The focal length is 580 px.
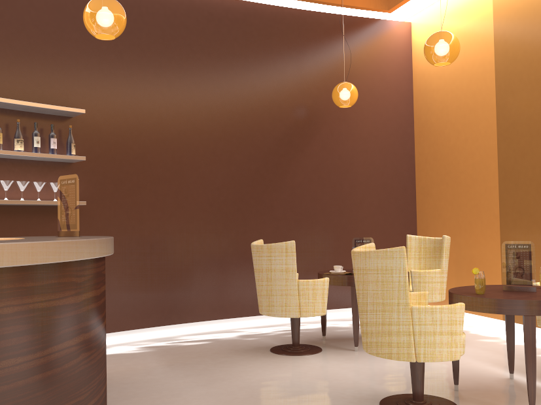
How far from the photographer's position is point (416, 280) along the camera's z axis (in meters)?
5.80

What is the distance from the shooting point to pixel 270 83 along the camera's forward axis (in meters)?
6.94

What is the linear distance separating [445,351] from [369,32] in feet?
17.0

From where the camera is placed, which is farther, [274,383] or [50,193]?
[50,193]

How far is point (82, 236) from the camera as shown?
374cm

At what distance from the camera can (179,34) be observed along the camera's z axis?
6.39 m

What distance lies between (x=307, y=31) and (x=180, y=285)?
346cm

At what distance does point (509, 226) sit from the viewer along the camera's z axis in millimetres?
6086

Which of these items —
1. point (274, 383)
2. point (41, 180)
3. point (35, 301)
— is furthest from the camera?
point (41, 180)

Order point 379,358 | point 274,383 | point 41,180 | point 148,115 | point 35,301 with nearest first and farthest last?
point 35,301 → point 274,383 → point 379,358 → point 41,180 → point 148,115

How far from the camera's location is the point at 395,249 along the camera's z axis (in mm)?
3332

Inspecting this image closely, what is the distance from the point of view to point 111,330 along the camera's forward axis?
577 cm

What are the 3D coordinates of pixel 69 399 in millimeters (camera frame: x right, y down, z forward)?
(-964, 944, 2741)

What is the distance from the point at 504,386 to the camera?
407cm

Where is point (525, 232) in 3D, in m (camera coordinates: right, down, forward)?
(2.55, 0.30, 5.88)

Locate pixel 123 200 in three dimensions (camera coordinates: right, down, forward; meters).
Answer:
(-1.51, -0.02, 5.91)

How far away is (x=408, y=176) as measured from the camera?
300 inches

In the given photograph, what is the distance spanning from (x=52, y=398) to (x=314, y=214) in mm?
4814

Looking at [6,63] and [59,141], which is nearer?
[6,63]

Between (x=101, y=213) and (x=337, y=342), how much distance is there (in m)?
2.66

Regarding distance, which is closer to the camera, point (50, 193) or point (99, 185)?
point (50, 193)

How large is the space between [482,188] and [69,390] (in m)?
5.09

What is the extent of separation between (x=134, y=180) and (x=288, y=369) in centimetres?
261
